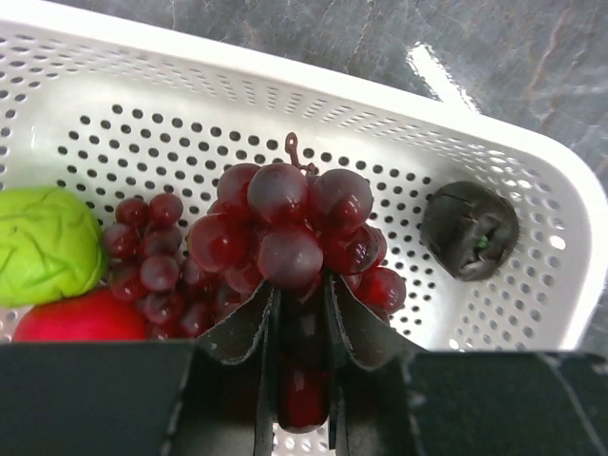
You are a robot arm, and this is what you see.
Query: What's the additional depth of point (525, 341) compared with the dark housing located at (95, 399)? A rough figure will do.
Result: 0.19m
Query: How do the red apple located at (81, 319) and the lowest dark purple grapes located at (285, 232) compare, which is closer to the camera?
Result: the lowest dark purple grapes
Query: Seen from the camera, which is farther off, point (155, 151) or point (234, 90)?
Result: point (155, 151)
